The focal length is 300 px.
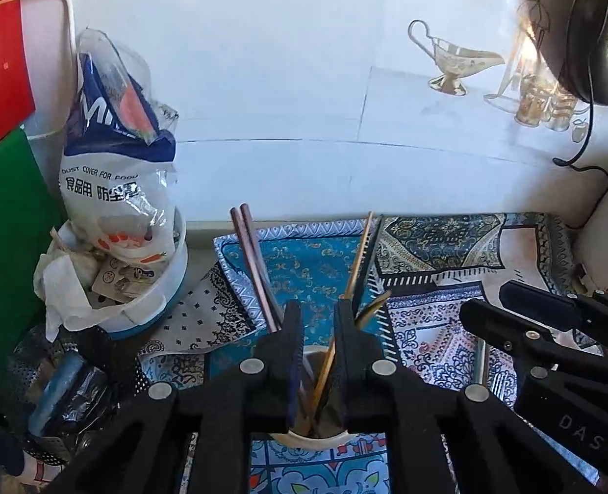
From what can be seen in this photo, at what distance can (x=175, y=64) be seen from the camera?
0.249m

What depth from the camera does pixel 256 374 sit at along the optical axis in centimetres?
7.5

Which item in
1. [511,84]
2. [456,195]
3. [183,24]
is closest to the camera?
[183,24]

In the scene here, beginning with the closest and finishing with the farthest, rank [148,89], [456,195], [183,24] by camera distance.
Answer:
1. [148,89]
2. [183,24]
3. [456,195]

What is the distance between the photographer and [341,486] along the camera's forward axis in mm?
231

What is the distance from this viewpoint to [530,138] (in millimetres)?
325

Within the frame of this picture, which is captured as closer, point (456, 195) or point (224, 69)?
point (224, 69)

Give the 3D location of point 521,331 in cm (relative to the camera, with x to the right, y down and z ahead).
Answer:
(9.7, 3.9, 10.5)

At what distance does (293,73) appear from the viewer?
272 mm

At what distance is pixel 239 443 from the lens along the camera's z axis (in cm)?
5.1

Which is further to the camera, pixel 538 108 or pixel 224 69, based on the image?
pixel 538 108

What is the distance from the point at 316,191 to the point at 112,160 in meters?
0.252

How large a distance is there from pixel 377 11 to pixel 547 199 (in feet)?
1.470

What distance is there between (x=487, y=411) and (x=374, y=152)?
1.101ft

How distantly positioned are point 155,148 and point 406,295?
35.4 cm

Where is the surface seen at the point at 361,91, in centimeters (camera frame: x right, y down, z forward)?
(6.0, -16.7, 28.9)

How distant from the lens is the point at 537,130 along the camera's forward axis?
31.4 cm

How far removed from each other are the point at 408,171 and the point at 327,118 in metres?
0.132

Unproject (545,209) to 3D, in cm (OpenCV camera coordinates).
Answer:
(45.5, -6.6, 43.1)

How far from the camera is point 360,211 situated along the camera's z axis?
0.416m

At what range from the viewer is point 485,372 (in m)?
0.313

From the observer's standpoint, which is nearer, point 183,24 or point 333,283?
point 183,24

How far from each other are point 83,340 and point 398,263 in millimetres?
426
